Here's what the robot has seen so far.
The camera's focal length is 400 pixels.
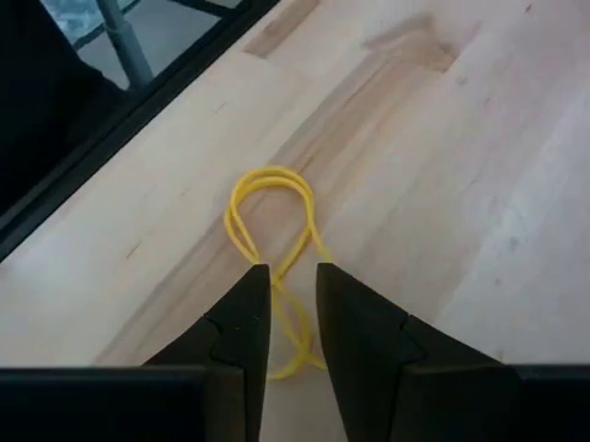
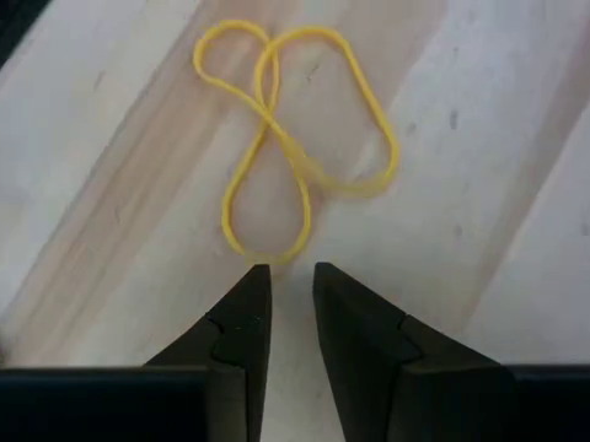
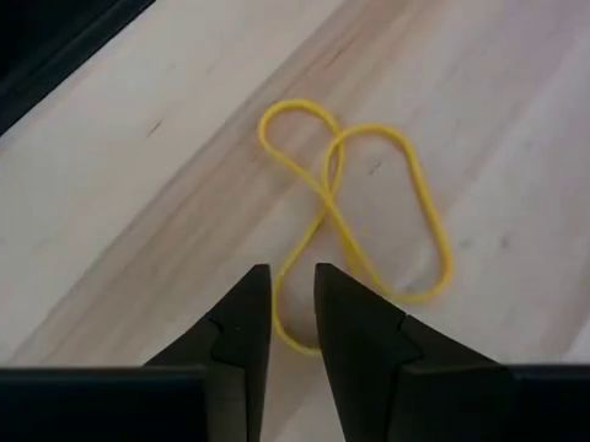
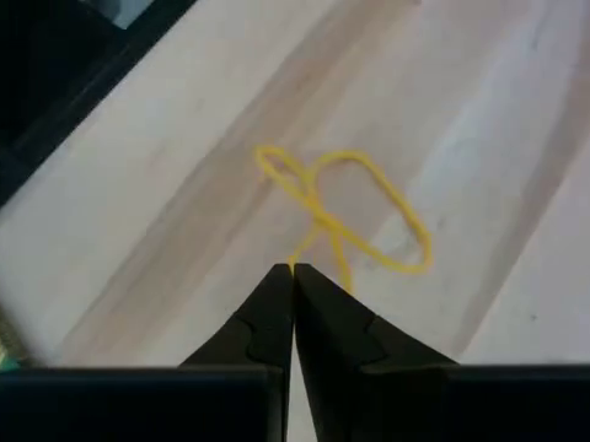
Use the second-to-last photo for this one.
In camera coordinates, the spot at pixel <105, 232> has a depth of 0.126 metres.
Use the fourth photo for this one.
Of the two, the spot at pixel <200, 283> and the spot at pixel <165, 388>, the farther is the spot at pixel <200, 283>.
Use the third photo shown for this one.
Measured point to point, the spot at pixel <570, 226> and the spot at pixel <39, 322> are 0.163 metres apart.
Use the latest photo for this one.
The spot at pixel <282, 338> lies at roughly 0.067 metres from the camera.
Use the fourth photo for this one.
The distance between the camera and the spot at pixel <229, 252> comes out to 0.160 metres.
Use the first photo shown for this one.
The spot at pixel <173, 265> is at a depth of 0.138 metres.
